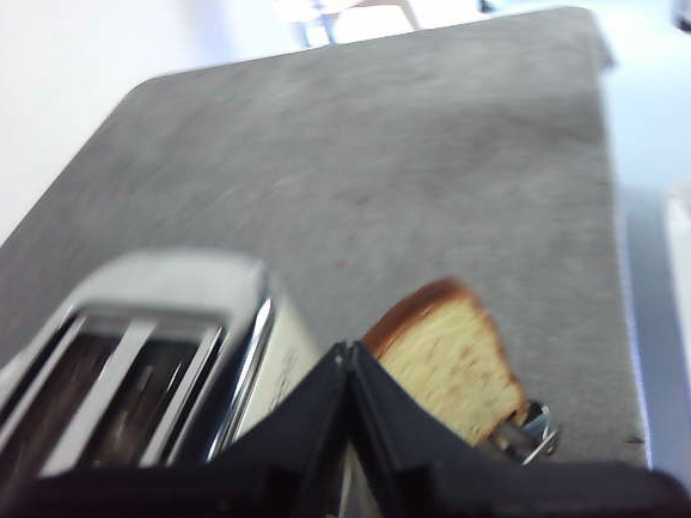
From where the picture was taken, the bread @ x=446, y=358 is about 0.328 metres away.
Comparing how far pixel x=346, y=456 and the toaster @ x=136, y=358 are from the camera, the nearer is pixel x=346, y=456.
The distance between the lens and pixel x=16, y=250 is 0.743 metres.
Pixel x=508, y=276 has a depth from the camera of 0.472 metres.
